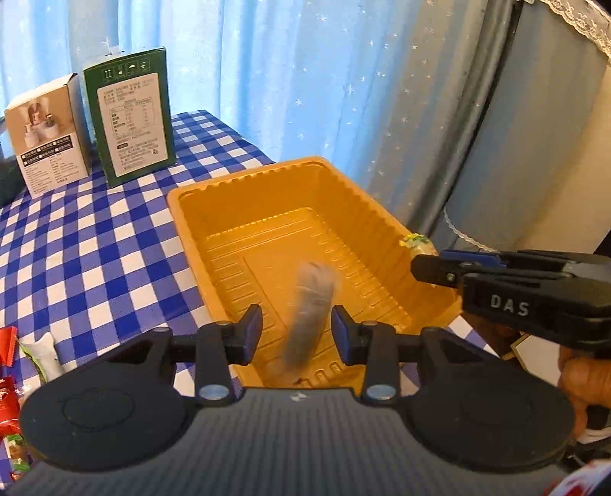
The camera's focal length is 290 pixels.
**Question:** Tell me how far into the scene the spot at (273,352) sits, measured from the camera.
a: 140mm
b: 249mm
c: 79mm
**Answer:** b

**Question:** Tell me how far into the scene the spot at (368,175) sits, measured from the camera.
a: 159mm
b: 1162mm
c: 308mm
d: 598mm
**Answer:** b

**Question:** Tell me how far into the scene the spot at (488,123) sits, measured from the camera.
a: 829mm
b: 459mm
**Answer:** a

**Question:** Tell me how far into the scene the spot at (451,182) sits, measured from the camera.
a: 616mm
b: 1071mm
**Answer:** b

